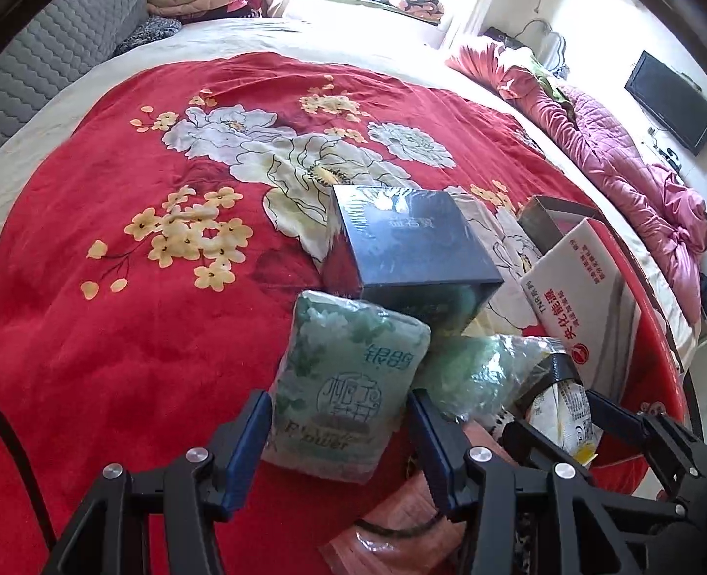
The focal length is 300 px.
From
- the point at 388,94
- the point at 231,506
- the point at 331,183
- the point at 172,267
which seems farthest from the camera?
the point at 388,94

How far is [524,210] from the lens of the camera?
29.5 cm

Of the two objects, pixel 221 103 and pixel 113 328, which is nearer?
pixel 113 328

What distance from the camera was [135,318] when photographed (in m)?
0.131

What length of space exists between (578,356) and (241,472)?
23.0 centimetres

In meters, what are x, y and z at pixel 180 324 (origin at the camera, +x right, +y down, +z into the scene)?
(-0.091, 0.018, 0.140)

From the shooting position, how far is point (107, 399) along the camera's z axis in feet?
0.335

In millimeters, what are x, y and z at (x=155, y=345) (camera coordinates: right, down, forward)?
(-101, 27, 128)

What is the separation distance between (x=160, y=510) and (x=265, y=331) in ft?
0.363

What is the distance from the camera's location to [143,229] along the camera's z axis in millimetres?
168

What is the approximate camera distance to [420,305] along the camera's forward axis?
0.445 feet

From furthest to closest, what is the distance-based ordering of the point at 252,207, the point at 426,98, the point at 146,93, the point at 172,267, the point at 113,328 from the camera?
the point at 426,98 → the point at 146,93 → the point at 252,207 → the point at 172,267 → the point at 113,328

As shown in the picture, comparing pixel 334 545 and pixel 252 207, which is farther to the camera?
pixel 252 207

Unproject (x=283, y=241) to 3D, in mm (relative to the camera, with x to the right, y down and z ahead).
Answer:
(-47, -31, 198)

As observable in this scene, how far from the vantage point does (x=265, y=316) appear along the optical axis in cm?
16.2

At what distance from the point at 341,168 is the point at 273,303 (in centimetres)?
15.7

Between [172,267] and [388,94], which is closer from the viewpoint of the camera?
[172,267]

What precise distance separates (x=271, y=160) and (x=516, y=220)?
26.4 cm

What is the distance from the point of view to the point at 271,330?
158mm

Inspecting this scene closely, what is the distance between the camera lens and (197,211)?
190 mm

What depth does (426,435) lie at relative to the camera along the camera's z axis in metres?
0.087

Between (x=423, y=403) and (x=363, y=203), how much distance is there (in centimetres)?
10.1

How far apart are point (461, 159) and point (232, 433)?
385 millimetres
